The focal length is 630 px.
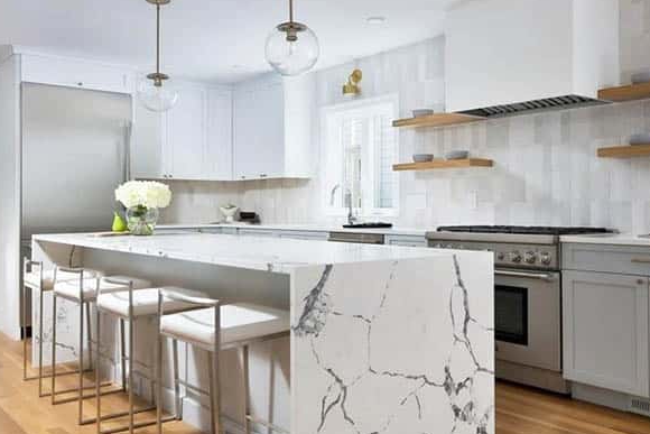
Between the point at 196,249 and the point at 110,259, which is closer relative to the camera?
the point at 196,249

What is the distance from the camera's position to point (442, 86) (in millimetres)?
5002

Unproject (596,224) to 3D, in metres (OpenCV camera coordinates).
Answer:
(1.72, 0.05, 4.00)

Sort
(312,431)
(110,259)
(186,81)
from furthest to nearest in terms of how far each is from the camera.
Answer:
(186,81) → (110,259) → (312,431)

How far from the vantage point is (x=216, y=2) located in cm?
421

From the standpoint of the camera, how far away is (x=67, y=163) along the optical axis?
18.2ft

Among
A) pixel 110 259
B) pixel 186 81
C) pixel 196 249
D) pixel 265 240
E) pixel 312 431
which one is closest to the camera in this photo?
pixel 312 431

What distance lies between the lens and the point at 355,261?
82.9 inches

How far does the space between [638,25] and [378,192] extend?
2.49 metres

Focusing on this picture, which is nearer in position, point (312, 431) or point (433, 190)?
point (312, 431)

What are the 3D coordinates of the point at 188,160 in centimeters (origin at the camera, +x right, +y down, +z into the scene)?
(-142, -58, 656)

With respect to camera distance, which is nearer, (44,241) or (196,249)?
(196,249)

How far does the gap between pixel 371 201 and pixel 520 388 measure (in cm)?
237

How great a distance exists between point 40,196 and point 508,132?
3.87 meters

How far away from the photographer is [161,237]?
12.6 ft

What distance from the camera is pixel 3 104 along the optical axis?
5570mm

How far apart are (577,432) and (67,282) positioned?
110 inches

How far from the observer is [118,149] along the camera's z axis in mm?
5860

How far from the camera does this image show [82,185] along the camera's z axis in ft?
18.4

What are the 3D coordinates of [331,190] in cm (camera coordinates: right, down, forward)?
(6, -26, 607)

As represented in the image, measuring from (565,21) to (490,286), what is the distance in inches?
77.4

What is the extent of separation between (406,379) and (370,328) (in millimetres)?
274

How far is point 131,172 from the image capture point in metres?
6.02
